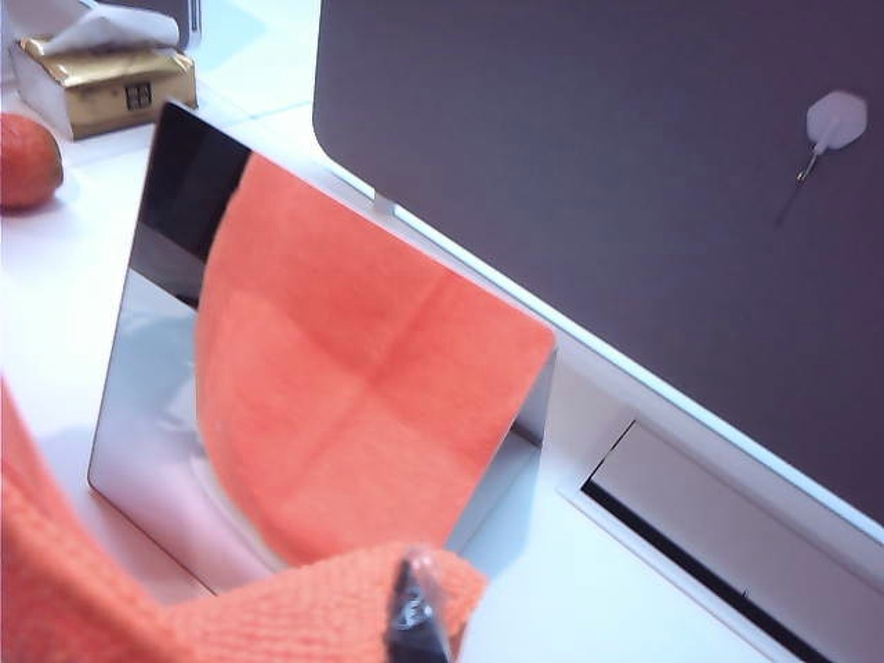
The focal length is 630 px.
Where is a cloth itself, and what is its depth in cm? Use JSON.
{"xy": [366, 379], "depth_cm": 24.5}
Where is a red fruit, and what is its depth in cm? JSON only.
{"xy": [32, 176], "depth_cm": 48.6}
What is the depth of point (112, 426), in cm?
33.3
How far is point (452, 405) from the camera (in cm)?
23.0
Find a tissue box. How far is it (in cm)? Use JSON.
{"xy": [87, 93], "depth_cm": 57.7}
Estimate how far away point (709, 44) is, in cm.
38.4
